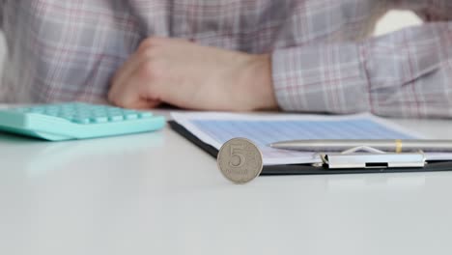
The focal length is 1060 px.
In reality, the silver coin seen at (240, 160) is 2.5 cm wide.
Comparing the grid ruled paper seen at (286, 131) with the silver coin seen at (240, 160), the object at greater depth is the grid ruled paper.
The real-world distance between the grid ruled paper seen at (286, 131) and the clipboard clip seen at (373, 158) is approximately 11.6 cm.
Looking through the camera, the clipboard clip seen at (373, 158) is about 61.9 cm away.
